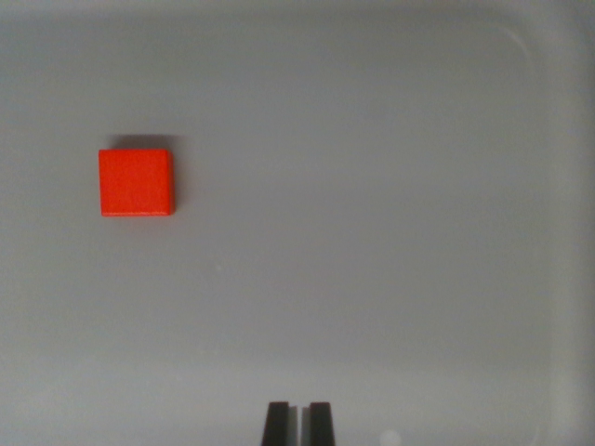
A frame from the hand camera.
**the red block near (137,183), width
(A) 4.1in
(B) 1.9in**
(B) 1.9in

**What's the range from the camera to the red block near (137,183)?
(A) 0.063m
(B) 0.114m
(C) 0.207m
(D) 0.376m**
(D) 0.376m

